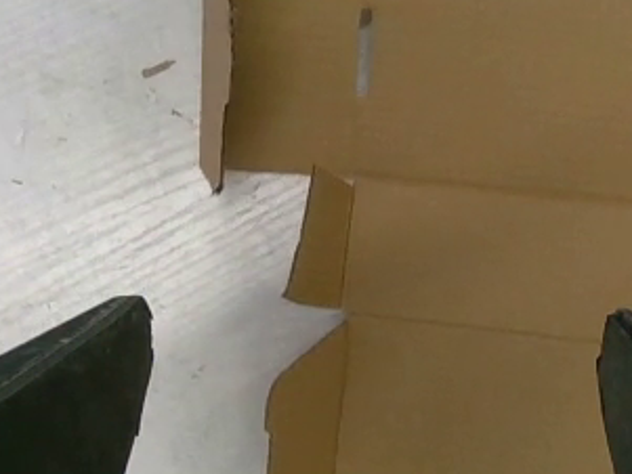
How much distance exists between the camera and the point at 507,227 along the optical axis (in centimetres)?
29.4

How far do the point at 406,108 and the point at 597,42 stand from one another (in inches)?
2.79

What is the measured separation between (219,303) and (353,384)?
2.21 inches

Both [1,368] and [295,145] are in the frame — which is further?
[295,145]

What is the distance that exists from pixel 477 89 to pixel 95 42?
0.136 meters

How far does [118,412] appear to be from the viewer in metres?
0.139

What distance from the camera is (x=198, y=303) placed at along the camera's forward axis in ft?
0.985

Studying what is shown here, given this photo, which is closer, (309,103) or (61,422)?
(61,422)

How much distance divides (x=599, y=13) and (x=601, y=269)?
0.299 ft

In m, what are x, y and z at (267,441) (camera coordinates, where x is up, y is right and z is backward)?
(-0.073, -0.017, -0.300)

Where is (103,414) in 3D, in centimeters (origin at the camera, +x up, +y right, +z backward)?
(-2.8, -3.3, -13.2)

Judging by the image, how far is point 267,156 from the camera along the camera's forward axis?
29.9 cm

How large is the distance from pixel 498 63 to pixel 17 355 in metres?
0.211

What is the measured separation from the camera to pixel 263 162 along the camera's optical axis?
0.982 feet

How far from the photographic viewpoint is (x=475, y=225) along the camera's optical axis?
29.5 centimetres

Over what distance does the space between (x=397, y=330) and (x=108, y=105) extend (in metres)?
0.130

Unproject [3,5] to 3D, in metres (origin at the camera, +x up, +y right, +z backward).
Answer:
(0.081, -0.109, -0.299)

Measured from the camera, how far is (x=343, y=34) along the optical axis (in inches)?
11.37

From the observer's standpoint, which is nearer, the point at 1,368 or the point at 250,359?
the point at 1,368

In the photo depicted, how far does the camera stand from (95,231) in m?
0.300

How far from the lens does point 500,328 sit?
11.67 inches
